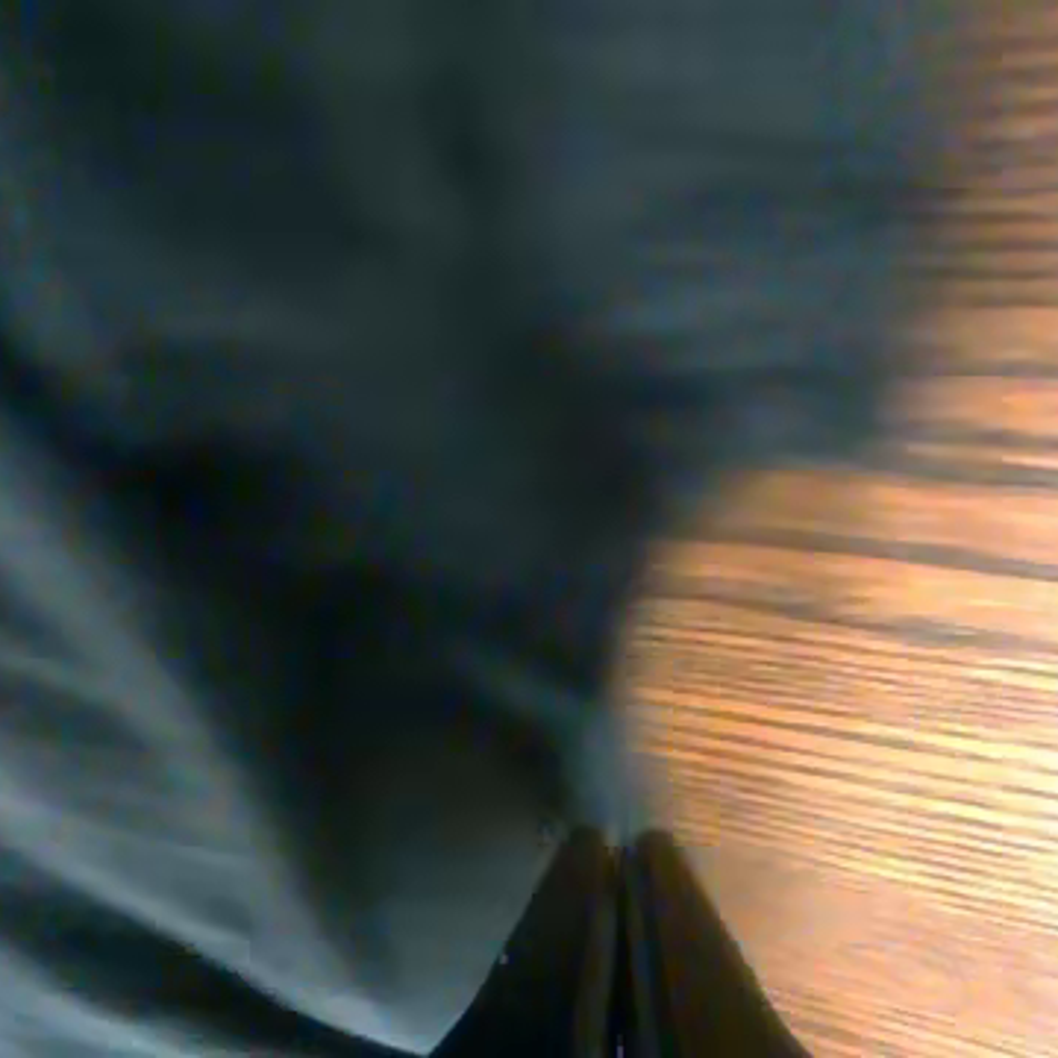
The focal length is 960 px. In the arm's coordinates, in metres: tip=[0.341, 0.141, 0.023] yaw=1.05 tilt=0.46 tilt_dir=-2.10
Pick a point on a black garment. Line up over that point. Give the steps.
Black garment: at (251, 321)
Spot straight below the gripper: (731, 704)
Error right in the picture ≈ -0.060 m
Error up in the picture ≈ 0.045 m
Picture right, in the arm's axes = (cos(yaw), sin(yaw)) = (cos(1.05), sin(1.05)) = (0.498, 0.867)
Picture up, in the arm's axes = (-sin(yaw), cos(yaw)) = (-0.867, 0.498)
Move = error right * picture right + error up * picture up = -0.060 * (0.498, 0.867) + 0.045 * (-0.867, 0.498) = (-0.069, -0.030) m
Target = tip + move = (0.341, 0.141) + (-0.069, -0.030) = (0.272, 0.111) m
Distance to move = sqrt((-0.069)^2 + (-0.030)^2) = 0.075 m
Lined up before the move (within 0.02 m)? 0.075 >= 0.02, so no
